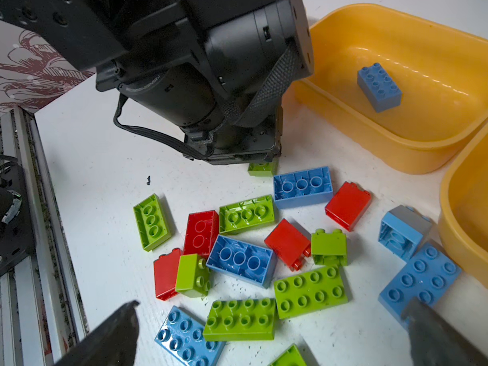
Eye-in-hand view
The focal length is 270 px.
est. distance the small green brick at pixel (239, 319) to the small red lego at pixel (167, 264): 10 centimetres
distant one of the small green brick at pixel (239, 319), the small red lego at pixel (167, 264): The small red lego
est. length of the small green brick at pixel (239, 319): 6 centimetres
